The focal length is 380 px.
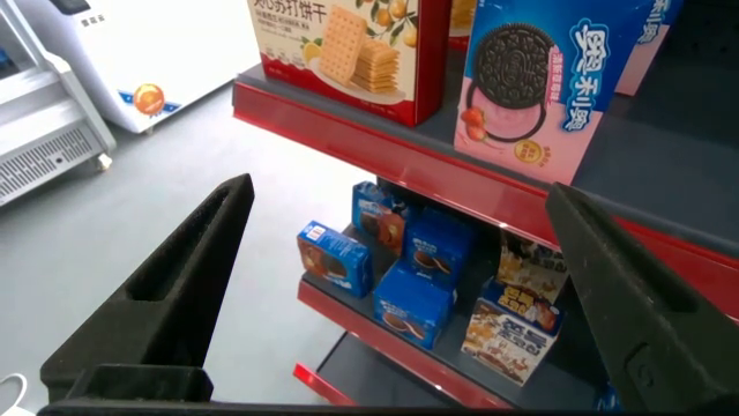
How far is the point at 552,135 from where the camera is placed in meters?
0.254

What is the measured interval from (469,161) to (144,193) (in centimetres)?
160.2

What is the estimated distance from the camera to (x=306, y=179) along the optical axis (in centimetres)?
160.0

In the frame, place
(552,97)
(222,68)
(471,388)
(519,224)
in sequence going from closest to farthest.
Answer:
(552,97)
(519,224)
(471,388)
(222,68)

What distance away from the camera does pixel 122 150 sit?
1745 mm

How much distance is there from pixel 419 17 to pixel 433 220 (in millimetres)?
436

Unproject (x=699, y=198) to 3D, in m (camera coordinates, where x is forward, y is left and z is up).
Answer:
(0.263, -0.231, 0.011)

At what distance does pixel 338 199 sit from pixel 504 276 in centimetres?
97.4

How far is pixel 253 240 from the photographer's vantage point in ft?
4.571

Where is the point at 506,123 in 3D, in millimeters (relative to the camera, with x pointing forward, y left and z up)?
(266, -96, 64)

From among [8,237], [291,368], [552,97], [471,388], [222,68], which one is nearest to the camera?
[552,97]

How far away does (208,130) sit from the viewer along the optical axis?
182.7 centimetres

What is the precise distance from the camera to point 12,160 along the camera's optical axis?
137.9 centimetres

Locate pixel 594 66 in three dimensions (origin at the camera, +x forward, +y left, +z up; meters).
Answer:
(0.215, -0.128, 0.085)

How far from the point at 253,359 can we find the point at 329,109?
0.968 metres

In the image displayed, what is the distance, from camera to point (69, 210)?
149.4cm

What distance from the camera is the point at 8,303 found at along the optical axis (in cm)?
122.6

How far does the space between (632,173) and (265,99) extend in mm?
340

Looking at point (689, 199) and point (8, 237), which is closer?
point (689, 199)

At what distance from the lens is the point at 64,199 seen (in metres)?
1.544

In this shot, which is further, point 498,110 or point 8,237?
point 8,237

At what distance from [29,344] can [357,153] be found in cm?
137.0
